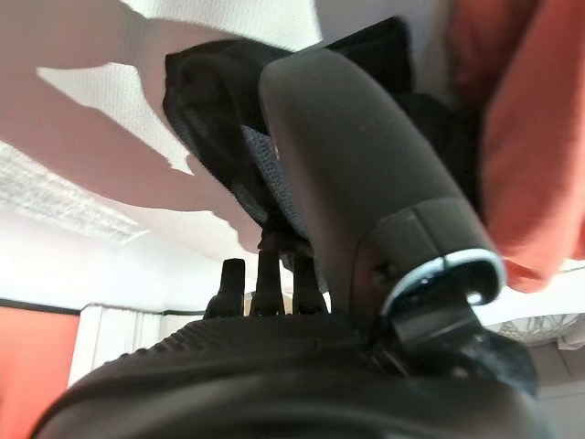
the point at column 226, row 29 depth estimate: 162 mm
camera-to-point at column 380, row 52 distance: 160 mm
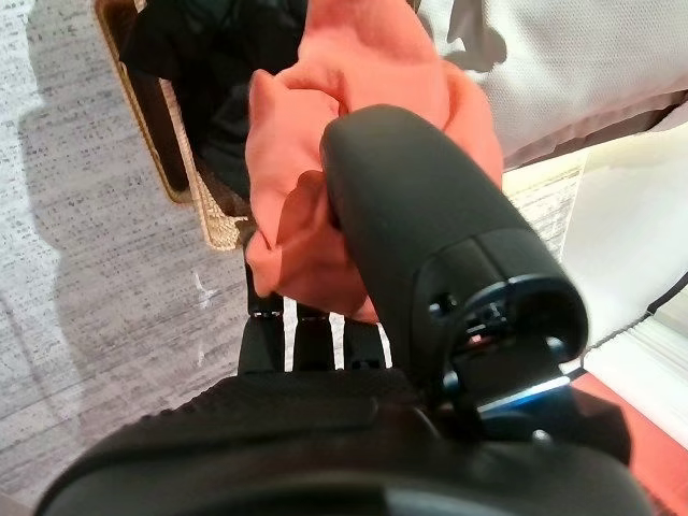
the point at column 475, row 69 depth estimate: 469 mm
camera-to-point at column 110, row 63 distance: 595 mm
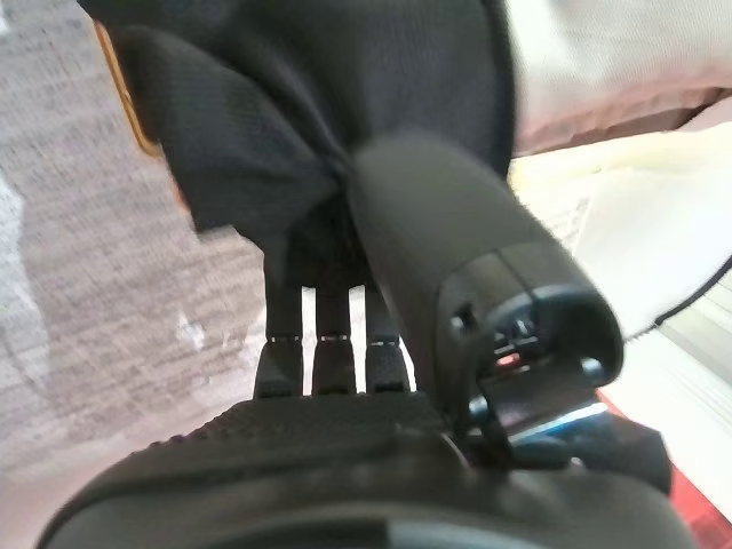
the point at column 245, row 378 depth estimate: 1162 mm
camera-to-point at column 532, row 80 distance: 465 mm
